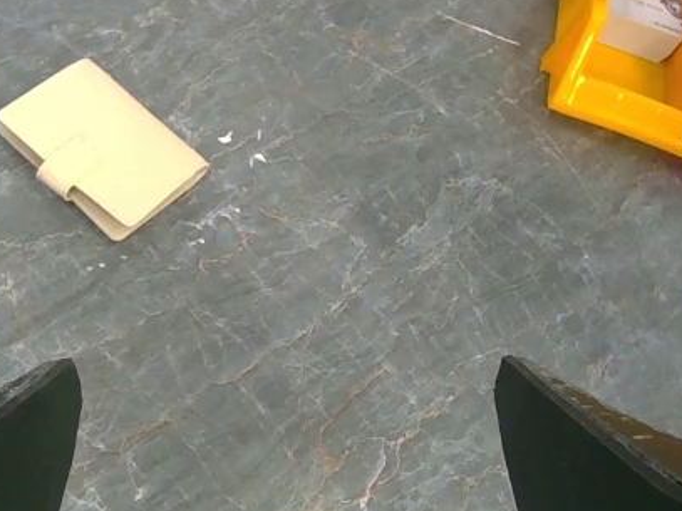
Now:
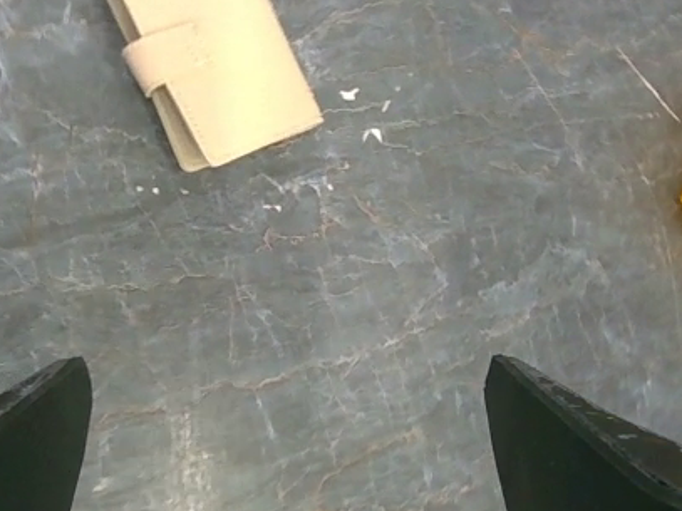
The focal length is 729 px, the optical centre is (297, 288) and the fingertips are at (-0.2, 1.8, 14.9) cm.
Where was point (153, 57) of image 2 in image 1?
[58, 170]
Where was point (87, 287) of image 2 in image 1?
[76, 352]
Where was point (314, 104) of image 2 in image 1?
[198, 155]
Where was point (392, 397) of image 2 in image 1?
[355, 347]
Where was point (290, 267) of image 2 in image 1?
[229, 279]
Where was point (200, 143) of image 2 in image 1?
[117, 216]
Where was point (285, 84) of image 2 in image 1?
[169, 150]
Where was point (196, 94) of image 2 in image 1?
[100, 183]
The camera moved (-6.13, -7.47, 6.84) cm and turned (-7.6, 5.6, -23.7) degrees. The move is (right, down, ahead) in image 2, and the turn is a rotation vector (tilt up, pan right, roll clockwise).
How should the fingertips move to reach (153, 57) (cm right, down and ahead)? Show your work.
In image 1: (58, 170)
Lens distortion: small
Corrected for the turn = (58, 170) rotated by (7.6, -5.6, 23.7) degrees = (61, -45)
Parallax in y = -45 - 57 = -102 px
Pixels from centre = -45 - 288 = -333 px
Depth = (focal length * move down - pixels from centre * move ahead) / parallax = (729 * (-7.47) - (-333) * 6.84) / (-102) = (-5445.63 - (-2277.72)) / (-102) = -3167.91 / (-102) = 31.1 cm
Right of the camera = (x - centre x) * depth / focal length = (153 - 297) * 31.1 / 729 = -6.1 cm
Down from the camera = (y - centre y) * depth / focal length = (57 - 288) * 31.1 / 729 = -9.9 cm
Offset = (right, down, depth) - fingertips = (-6.1, -9.9, 31.1) - (-0.2, 1.8, 14.9) = (-5.9, -11.7, 16.2) cm
Is that point where the fingertips would close? no
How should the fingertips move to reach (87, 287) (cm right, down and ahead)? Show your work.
In image 1: (76, 352)
Lens distortion: small
Corrected for the turn = (76, 352) rotated by (7.6, -5.6, 23.7) degrees = (9, 145)
Parallax in y = 145 - 287 = -142 px
Pixels from centre = 145 - 288 = -143 px
Depth = (focal length * move down - pixels from centre * move ahead) / parallax = (729 * (-7.47) - (-143) * 6.84) / (-142) = (-5445.63 - (-978.12)) / (-142) = -4467.51 / (-142) = 31.5 cm
Right of the camera = (x - centre x) * depth / focal length = (87 - 297) * 31.5 / 729 = -9.1 cm
Down from the camera = (y - centre y) * depth / focal length = (287 - 288) * 31.5 / 729 = 0.0 cm
Offset = (right, down, depth) - fingertips = (-9.1, 0.0, 31.5) - (-0.2, 1.8, 14.9) = (-8.9, -1.8, 16.6) cm
Is that point where the fingertips would close? no
